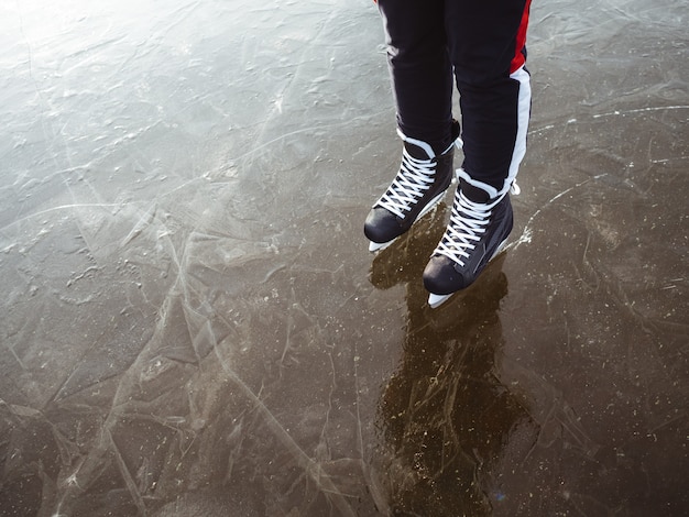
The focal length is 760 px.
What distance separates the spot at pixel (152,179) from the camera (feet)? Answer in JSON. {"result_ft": 7.2}
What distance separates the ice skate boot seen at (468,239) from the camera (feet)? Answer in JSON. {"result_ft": 5.5}
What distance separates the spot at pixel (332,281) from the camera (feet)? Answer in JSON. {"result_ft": 5.9}
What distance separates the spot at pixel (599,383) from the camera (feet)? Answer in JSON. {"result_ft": 5.0}
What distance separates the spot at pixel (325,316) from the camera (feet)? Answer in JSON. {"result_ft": 5.7}
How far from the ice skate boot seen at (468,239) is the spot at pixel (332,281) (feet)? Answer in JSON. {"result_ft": 1.1}
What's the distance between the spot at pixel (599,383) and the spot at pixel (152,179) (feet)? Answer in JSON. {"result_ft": 4.4}
